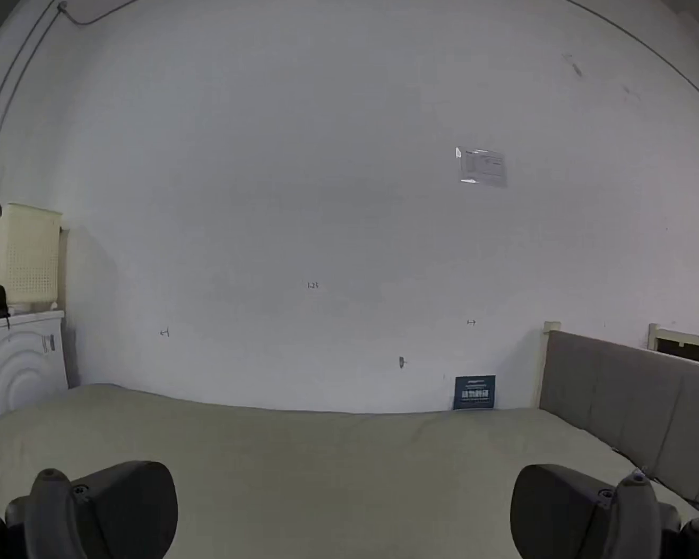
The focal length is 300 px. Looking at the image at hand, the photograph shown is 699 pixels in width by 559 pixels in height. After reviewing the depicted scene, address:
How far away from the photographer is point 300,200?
1.12 meters

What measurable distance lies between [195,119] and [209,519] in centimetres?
145.6

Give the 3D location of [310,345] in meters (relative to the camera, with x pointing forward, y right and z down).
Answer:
(1.094, -0.144, 0.243)

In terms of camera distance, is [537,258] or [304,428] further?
[537,258]

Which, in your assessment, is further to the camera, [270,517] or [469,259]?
[469,259]

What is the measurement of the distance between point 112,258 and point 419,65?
165.1cm

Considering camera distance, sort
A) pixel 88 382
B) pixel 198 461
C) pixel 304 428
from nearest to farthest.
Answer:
1. pixel 198 461
2. pixel 304 428
3. pixel 88 382

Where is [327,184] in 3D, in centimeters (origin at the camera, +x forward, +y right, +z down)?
(112.5, -8.4, -36.5)

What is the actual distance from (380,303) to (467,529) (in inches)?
31.60

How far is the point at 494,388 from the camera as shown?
1075 millimetres

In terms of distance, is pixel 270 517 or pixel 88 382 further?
pixel 88 382

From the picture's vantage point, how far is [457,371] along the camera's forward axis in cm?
108.5

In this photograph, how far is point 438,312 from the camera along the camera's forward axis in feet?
3.61

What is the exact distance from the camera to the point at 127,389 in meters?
1.05

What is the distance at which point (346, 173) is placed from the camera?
44.39 inches

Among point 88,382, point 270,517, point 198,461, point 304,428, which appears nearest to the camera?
point 270,517

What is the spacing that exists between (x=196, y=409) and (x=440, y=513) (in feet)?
2.96

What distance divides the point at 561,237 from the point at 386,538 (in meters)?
1.30

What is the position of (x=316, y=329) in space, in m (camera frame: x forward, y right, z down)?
(1.097, -0.122, 0.185)

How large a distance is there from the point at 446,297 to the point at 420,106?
2.662ft

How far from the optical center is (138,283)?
1110mm

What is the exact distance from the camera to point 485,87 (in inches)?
45.27

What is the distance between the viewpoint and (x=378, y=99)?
45.04 inches
